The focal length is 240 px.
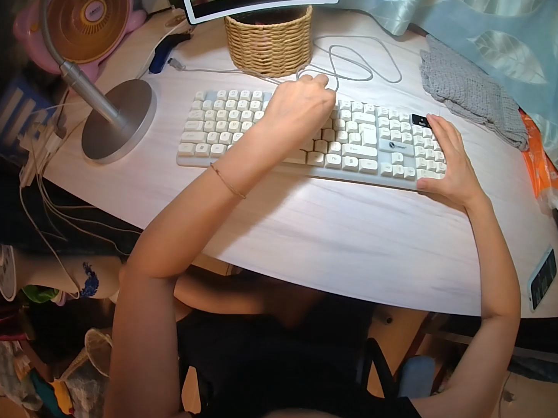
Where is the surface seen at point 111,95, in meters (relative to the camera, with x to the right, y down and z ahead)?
(-0.340, -0.226, 0.343)

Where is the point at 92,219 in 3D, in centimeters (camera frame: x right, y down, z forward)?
(-41.7, 2.3, 40.1)

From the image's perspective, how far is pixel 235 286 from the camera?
503mm

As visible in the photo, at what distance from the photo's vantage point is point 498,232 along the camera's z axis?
0.240 metres

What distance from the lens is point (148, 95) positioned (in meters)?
0.338

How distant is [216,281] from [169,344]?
0.298m

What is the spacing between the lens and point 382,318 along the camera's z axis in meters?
0.823

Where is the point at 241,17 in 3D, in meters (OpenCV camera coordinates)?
(-0.087, -0.419, 0.384)

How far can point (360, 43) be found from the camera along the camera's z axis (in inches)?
14.86

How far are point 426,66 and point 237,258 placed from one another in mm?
506

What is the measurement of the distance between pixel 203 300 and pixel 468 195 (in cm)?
53.6

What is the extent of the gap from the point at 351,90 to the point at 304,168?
176 mm

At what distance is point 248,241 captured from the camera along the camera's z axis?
0.297 meters

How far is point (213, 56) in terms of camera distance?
384mm

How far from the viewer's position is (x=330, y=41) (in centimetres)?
37.9

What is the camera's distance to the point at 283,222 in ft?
0.985

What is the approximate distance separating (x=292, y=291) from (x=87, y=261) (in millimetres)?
773
